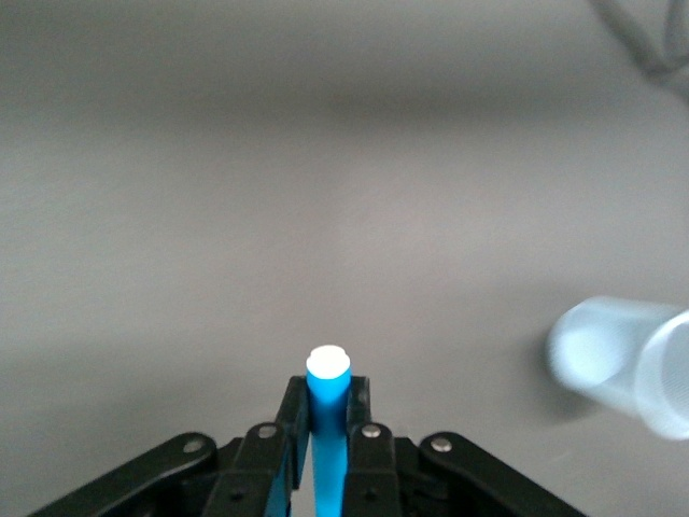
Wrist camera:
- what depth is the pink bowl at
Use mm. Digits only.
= not in the image
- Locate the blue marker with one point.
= (328, 415)
